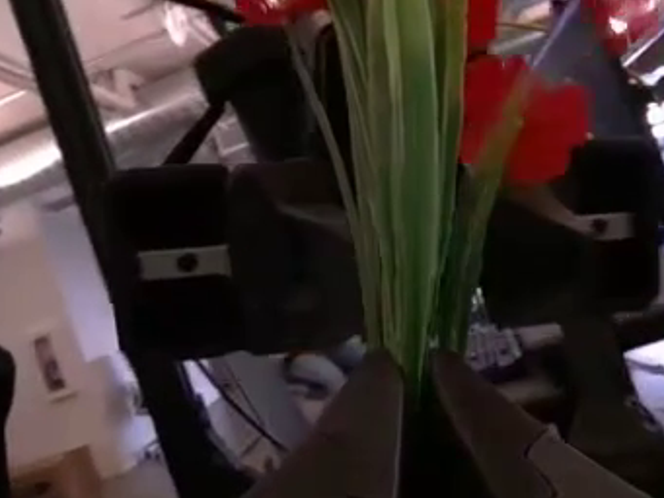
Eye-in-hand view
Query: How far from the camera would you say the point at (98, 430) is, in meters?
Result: 5.190 meters
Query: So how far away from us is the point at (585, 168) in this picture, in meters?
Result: 0.213 meters
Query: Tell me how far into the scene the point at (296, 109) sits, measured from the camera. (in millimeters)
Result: 274 millimeters
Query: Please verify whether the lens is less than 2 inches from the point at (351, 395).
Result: No
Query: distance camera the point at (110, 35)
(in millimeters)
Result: 3924 millimeters
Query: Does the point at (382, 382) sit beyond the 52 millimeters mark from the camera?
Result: Yes
